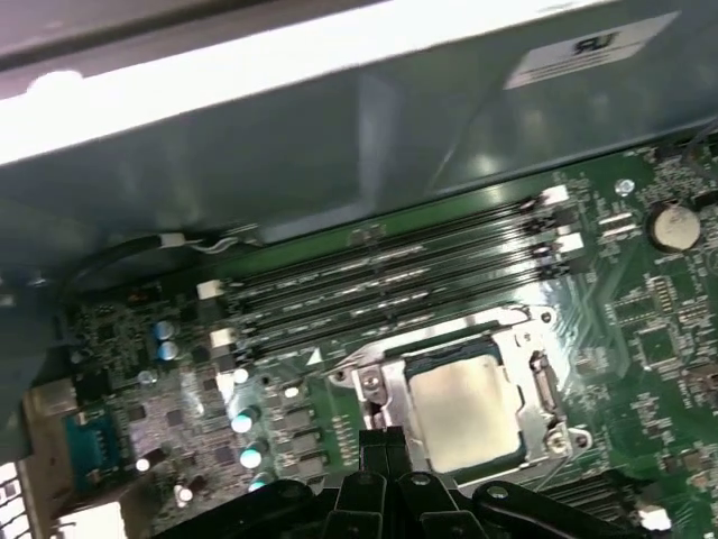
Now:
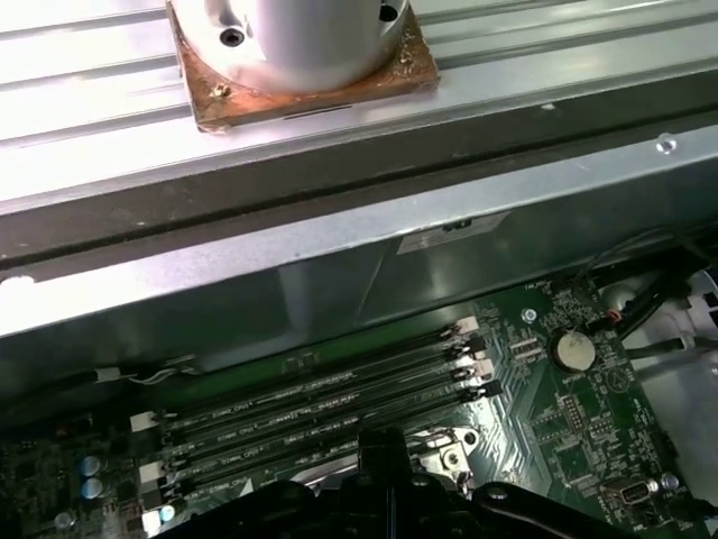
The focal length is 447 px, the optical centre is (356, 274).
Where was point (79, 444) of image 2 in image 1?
[151, 310]
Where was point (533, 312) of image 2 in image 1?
[630, 183]
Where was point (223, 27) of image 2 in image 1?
out of view
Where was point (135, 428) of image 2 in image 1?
[202, 296]
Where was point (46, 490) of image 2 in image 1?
[127, 350]
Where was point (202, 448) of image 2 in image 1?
[269, 318]
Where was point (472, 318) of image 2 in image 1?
[561, 188]
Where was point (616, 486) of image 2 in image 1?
[702, 371]
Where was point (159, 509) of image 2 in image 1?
[232, 372]
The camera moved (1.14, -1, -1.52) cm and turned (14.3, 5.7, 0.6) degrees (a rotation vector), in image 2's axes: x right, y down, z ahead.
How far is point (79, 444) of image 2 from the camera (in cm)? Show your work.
Match in image 1: (151, 310)
Lens distortion: small
With the camera's turn undone = (151, 310) rotated by (-14.3, -5.7, -0.6) degrees = (82, 435)
Shift in y = 435 - 444 = -9 px, too small to triangulate
Estimated depth ≈ 19.1 cm
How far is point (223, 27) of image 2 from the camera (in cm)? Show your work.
Match in image 1: out of view, so can't triangulate
Estimated depth ≈ 25.3 cm
